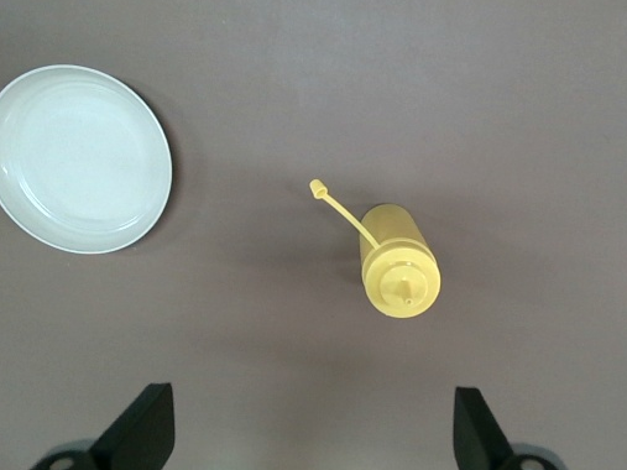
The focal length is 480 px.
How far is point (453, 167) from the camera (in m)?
0.528
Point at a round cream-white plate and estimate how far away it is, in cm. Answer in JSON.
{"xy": [76, 153], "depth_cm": 51.6}
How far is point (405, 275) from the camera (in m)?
0.378
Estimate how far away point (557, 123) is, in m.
0.516
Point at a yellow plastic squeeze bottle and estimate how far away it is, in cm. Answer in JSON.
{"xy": [400, 265], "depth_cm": 37.7}
